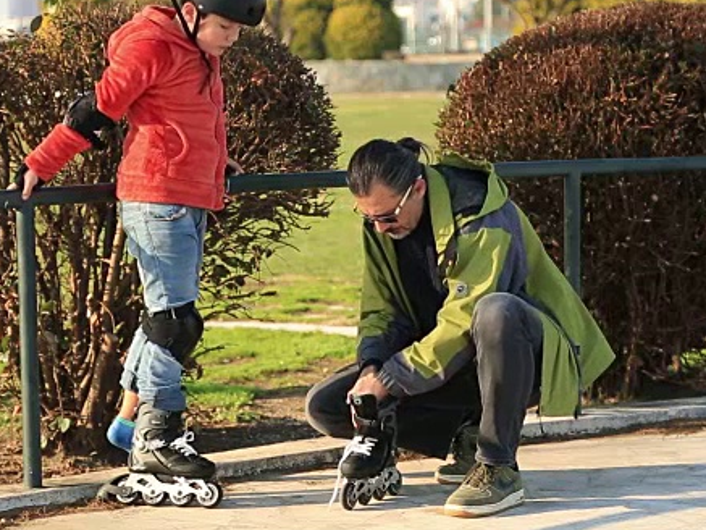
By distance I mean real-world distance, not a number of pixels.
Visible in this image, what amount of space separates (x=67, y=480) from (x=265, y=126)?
1.34 metres

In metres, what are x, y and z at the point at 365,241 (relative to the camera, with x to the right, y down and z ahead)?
(0.04, -0.07, 5.57)

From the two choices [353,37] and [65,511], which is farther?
[353,37]

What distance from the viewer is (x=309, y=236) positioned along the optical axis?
51.7 ft

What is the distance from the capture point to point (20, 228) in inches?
216

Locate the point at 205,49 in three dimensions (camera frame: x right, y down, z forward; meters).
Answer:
(-0.42, -0.62, 5.37)

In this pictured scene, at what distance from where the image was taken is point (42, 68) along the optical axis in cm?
589

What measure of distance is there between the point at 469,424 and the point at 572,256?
43.1 inches

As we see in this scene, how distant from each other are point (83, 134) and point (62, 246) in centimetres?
105

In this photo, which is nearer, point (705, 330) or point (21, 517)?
point (21, 517)

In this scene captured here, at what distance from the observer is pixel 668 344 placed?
727 cm

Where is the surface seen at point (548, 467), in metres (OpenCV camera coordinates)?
(0.64, 0.66, 6.06)

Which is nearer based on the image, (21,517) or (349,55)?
(21,517)

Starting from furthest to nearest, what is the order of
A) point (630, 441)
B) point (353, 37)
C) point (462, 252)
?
1. point (353, 37)
2. point (630, 441)
3. point (462, 252)

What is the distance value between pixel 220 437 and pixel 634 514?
1.93m

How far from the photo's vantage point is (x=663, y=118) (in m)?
6.77

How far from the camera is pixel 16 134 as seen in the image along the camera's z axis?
19.8 ft

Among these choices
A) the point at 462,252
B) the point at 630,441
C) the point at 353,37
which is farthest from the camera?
the point at 353,37

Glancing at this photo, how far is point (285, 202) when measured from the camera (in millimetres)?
6329

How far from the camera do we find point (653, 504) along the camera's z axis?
5516mm

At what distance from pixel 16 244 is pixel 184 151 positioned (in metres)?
0.70

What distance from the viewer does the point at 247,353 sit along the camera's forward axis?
9.29m

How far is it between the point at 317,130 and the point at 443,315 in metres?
1.25
